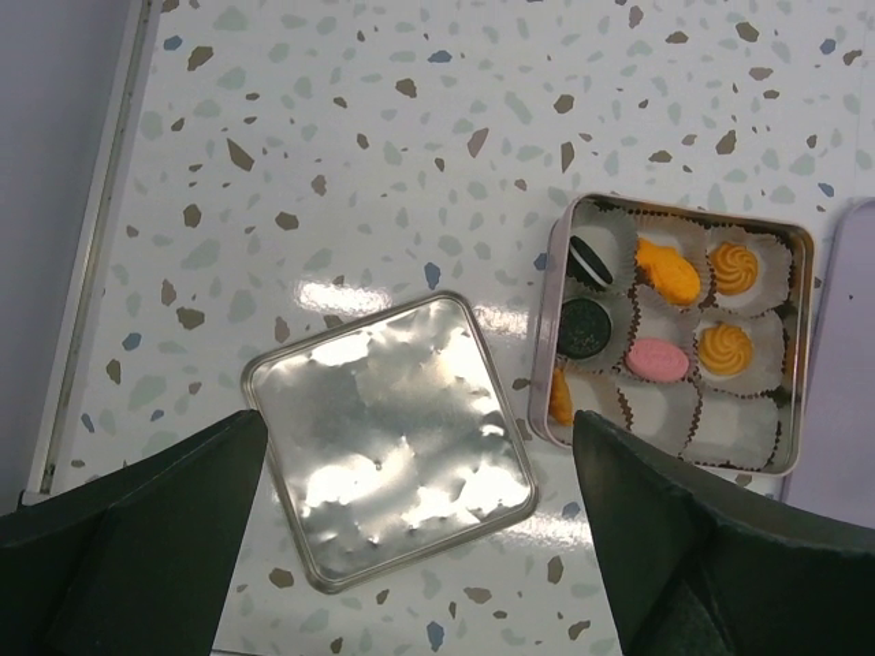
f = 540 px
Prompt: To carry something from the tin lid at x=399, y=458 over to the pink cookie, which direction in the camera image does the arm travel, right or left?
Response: Right.

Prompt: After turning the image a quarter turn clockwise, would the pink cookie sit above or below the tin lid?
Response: Below.

